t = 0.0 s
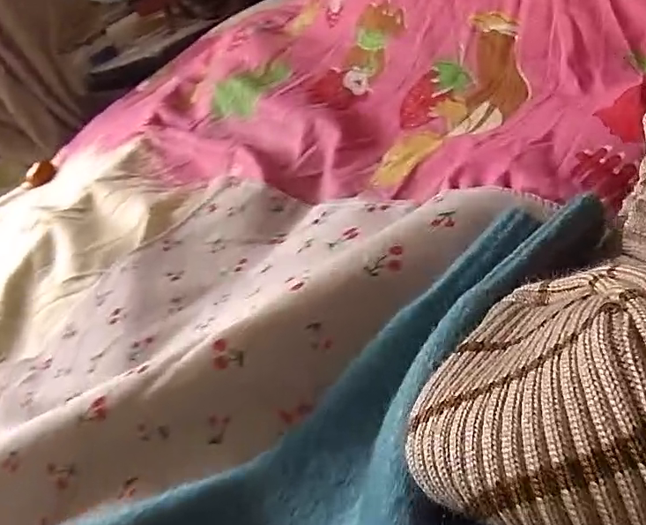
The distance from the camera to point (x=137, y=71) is 1268mm.
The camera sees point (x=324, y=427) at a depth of 226mm.
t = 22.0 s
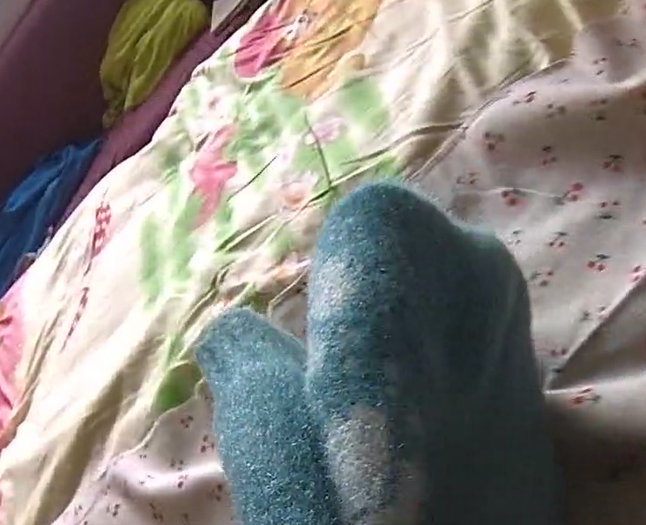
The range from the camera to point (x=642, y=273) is 298mm.
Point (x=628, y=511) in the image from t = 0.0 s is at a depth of 94mm.
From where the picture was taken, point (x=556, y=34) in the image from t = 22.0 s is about 431mm away.
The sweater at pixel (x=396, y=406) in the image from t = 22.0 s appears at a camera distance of 128mm.
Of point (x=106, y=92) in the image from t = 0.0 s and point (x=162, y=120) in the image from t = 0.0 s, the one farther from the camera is point (x=106, y=92) in the image from t = 0.0 s.
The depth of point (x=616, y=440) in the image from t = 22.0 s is 262mm.
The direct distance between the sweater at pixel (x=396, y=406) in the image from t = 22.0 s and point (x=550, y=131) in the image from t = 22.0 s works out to 300mm.
